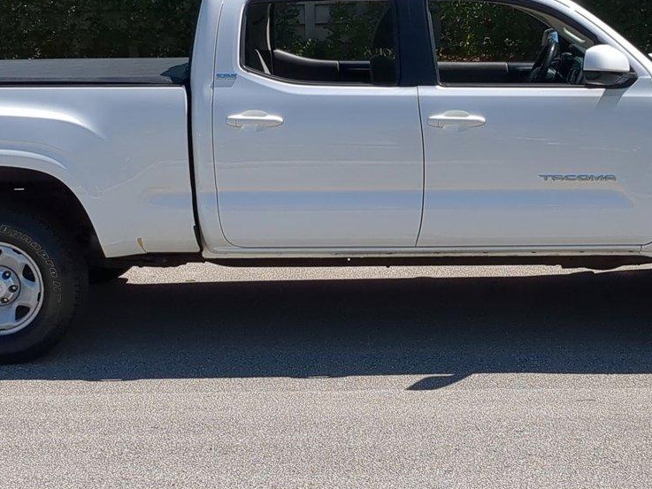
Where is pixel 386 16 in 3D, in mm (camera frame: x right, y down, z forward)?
(302, -1146, 6675)

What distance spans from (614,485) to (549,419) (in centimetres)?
73

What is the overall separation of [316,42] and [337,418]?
7.83 m

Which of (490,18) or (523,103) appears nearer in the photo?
(523,103)

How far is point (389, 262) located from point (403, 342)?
471 millimetres

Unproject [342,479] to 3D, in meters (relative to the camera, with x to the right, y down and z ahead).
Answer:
(0.06, 0.88, 5.06)

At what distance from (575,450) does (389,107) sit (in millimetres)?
1946

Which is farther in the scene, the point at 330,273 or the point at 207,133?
the point at 330,273

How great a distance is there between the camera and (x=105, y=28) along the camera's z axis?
18.7m

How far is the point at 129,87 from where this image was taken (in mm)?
6414

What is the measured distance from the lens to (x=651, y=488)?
4.88 m

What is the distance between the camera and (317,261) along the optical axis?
664 centimetres

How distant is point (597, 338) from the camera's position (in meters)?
6.83

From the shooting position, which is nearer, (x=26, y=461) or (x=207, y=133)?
(x=26, y=461)

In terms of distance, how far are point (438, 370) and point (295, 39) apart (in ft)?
9.34

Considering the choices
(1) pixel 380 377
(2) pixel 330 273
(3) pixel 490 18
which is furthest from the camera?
(3) pixel 490 18

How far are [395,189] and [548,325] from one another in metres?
1.29

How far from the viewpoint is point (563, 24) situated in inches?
262

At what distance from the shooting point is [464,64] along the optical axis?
748 cm

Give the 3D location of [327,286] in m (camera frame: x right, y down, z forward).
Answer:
(0.01, 0.25, 8.09)

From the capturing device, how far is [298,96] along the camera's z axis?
6.39 metres

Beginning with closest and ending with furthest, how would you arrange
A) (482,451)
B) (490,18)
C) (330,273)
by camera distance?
(482,451), (330,273), (490,18)

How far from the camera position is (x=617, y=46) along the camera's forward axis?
256 inches
